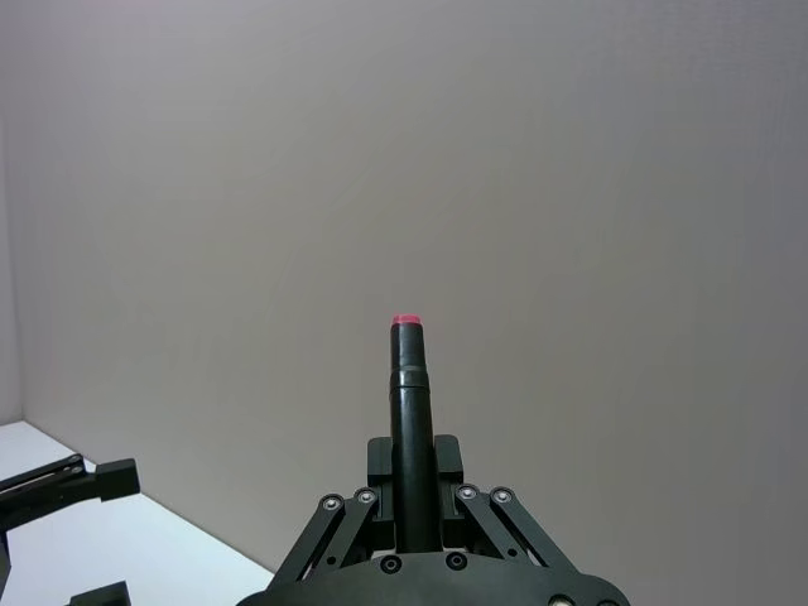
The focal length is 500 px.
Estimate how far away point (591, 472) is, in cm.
28.2
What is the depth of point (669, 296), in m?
0.249
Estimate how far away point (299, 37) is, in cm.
36.5
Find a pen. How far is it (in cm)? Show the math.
Pixel: (407, 403)
Opposite edges: (391, 434), (432, 433)
Size in the image = √((432 - 391)² + (434 - 433)²) = 41 px
Actual size ≈ 1.2 cm
Distance = focal length × actual size / size in the image = 500 × 1.2 / 41 = 14.6 cm
